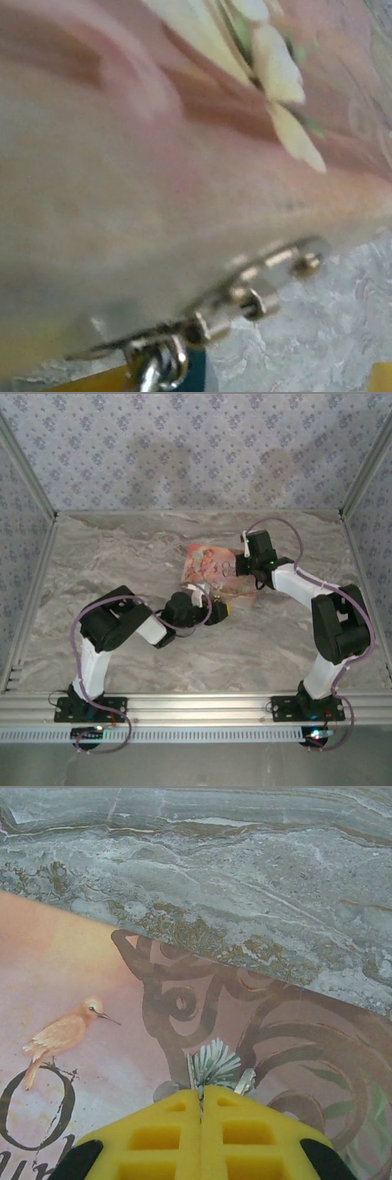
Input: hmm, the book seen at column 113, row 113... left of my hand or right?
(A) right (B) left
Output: (B)
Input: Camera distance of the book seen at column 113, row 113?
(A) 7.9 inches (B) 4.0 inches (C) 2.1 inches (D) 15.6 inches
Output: (C)
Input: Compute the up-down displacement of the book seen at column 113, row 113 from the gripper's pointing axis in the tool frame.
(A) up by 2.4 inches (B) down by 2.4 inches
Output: (A)
